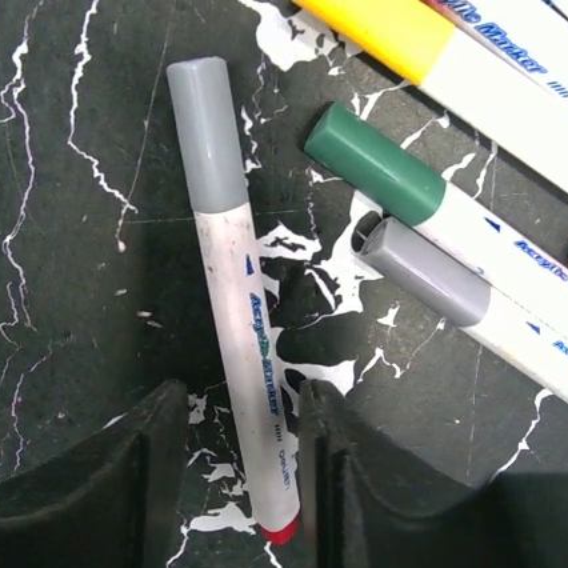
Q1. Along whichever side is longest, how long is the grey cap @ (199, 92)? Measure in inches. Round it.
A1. 1 inch

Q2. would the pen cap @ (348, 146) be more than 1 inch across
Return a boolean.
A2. false

